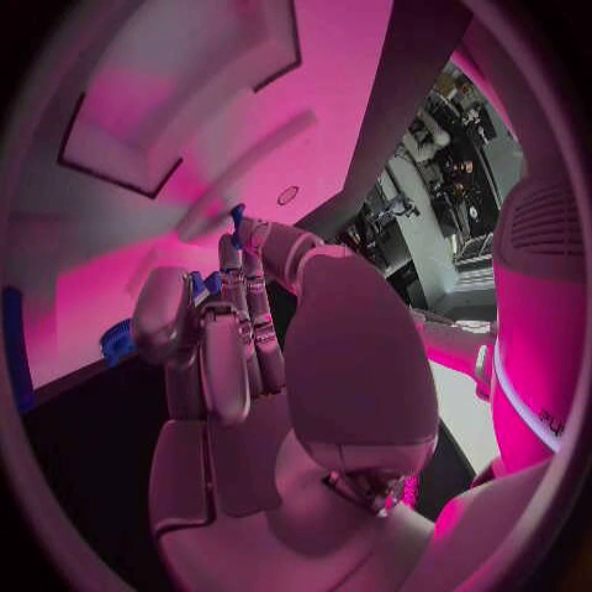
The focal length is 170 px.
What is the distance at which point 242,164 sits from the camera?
0.276 feet

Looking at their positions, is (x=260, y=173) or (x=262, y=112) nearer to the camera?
(x=262, y=112)

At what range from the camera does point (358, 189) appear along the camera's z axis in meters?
0.283

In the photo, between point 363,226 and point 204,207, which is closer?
point 204,207

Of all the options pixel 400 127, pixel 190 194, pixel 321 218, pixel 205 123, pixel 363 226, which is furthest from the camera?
pixel 363 226

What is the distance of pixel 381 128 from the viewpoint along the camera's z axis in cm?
13.0

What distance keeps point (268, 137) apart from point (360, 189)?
281 mm

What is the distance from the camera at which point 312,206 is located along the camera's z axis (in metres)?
0.223

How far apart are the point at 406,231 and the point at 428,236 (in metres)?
0.397

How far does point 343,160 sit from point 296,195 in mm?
62

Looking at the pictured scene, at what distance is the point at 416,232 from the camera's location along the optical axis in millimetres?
2256

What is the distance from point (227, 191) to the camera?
0.092m

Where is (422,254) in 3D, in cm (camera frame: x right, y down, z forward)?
(222.2, -54.2, 229.8)

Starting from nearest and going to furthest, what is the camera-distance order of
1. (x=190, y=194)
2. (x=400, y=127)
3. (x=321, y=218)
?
1. (x=190, y=194)
2. (x=400, y=127)
3. (x=321, y=218)

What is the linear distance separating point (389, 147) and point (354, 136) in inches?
4.47

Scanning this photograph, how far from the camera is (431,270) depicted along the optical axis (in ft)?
7.483

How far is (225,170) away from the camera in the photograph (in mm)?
81

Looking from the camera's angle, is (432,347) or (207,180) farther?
(432,347)

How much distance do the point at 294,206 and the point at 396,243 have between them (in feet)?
5.010

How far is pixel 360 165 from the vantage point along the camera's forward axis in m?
0.192

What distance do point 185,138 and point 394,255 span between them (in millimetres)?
1636

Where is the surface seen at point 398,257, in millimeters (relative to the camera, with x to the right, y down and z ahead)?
(997, -278, 1353)

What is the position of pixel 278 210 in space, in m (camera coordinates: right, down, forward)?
(-0.015, -0.069, 0.162)
